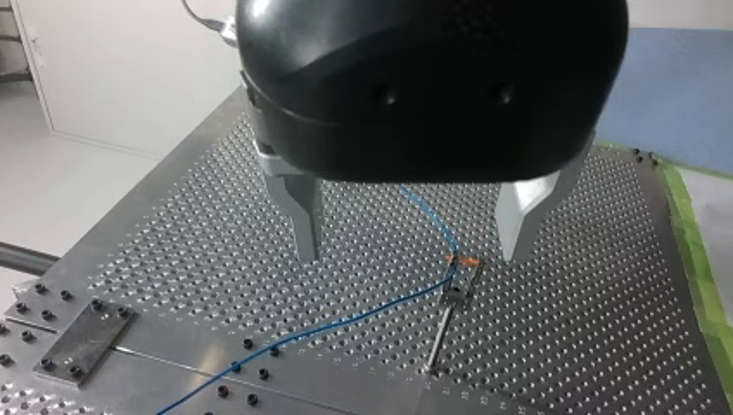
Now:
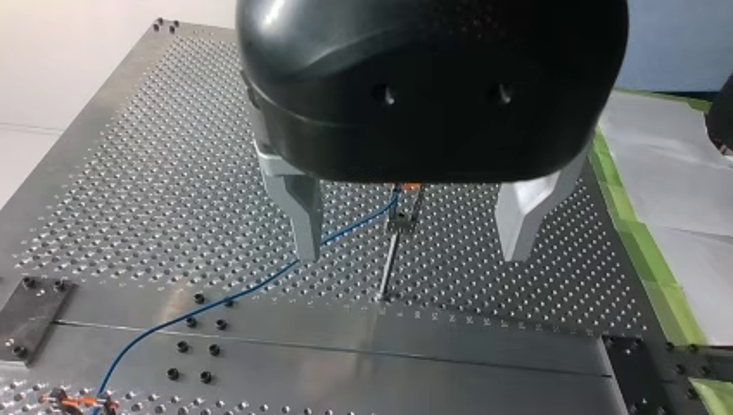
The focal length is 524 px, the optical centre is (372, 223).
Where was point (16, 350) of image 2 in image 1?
[72, 370]
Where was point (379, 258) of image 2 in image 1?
[432, 327]
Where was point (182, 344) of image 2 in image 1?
[222, 389]
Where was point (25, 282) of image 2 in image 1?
[93, 305]
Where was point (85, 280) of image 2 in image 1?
[146, 311]
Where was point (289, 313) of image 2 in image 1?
[332, 373]
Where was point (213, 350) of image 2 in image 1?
[251, 399]
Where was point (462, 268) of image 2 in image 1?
[521, 351]
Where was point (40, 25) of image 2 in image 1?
[159, 62]
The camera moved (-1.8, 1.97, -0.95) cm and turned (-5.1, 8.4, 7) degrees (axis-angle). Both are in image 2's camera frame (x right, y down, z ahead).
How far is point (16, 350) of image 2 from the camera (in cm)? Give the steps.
In image 1: (72, 370)
Lens distortion: small
Without the rotation = (72, 370) rotated by (5.1, -8.4, -7) degrees = (-11, 375)
Shift in x = -11 − 16 = -27 px
Pixels from centre = -11 − 372 = -383 px
Depth = (focal length × move right − pixels from centre × move ahead) / shift = (524 × (-1.8) − (-383) × (-0.95)) / (-27) = (-943.2 − 363.85) / (-27) = -1307.05 / (-27) = 48.4 cm
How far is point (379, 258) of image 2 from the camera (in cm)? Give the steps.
In image 1: (432, 327)
Lens distortion: small
Without the rotation = (432, 327) rotated by (5.1, -8.4, -7) degrees = (364, 275)
Shift in y = 275 − 258 = 17 px
Pixels from centre = 275 − 223 = 52 px
Depth = (focal length × move down − pixels from centre × move ahead) / shift = (524 × 1.97 − 52 × (-0.95)) / 17 = (1032.28 − (-49.4)) / 17 = 1081.68 / 17 = 63.6 cm
